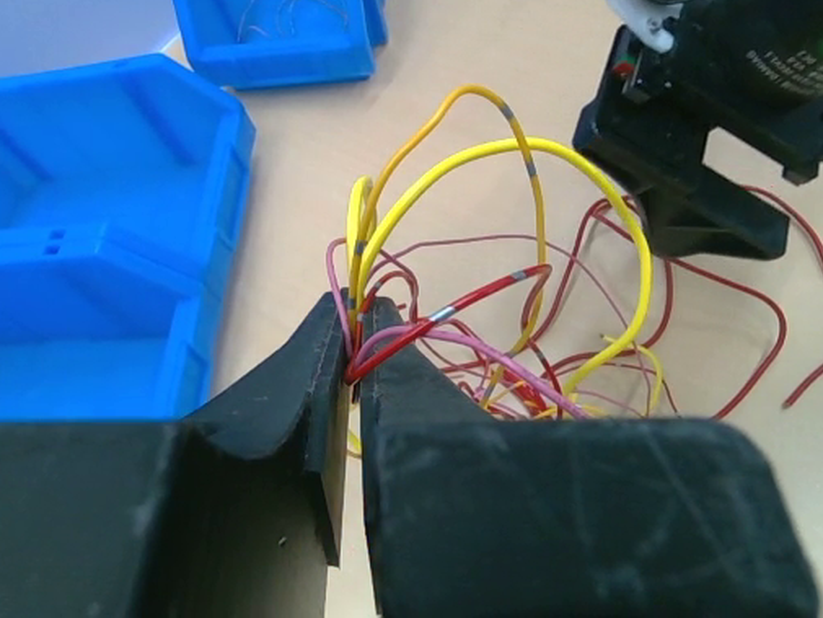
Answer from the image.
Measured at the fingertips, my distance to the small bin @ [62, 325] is 14 inches.
